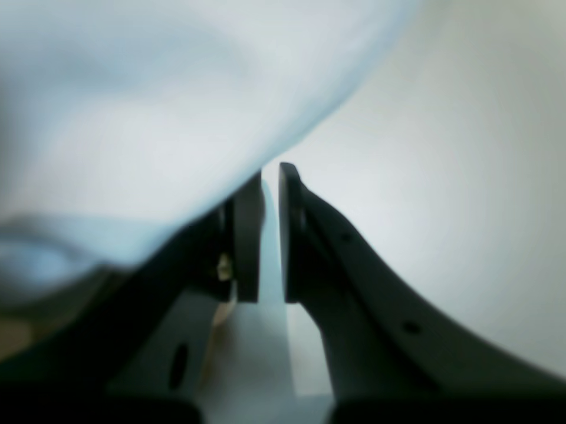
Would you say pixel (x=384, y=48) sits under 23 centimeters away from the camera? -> yes
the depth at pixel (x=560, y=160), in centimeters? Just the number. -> 17.9
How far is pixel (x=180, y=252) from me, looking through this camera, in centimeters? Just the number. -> 7.6
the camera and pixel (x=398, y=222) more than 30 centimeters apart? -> no
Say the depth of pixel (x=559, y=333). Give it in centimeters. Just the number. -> 18.2
